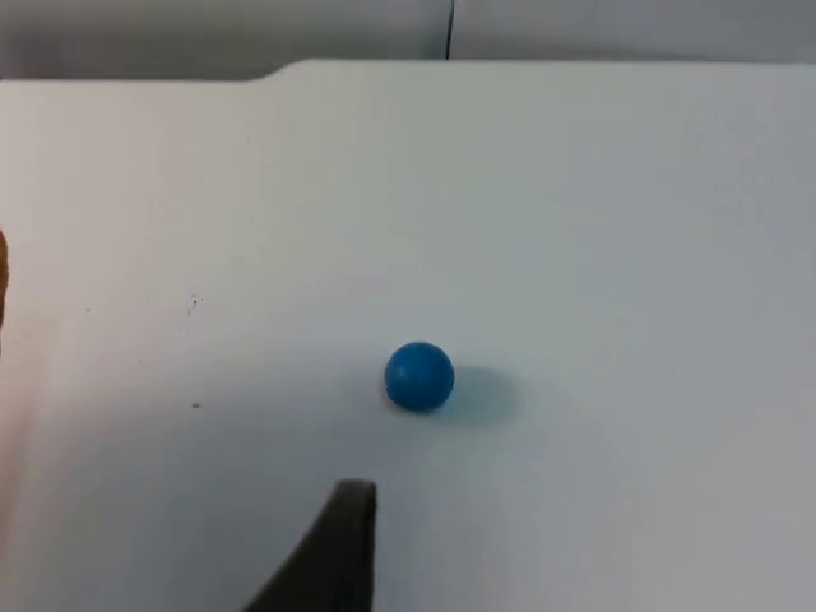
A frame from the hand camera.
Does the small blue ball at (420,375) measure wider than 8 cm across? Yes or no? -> no
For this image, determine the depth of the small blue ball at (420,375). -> The depth is 0.437 m.
